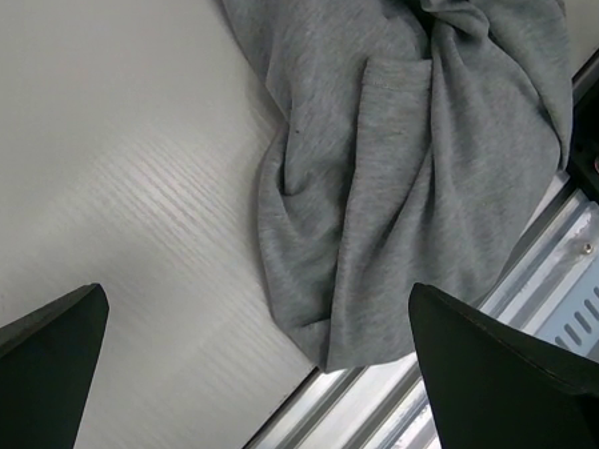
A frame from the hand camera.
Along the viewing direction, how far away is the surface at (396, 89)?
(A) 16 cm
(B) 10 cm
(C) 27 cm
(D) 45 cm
(C)
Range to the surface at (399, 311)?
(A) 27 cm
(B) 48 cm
(A)
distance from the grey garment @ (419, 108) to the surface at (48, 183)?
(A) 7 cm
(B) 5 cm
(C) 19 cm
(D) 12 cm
(C)
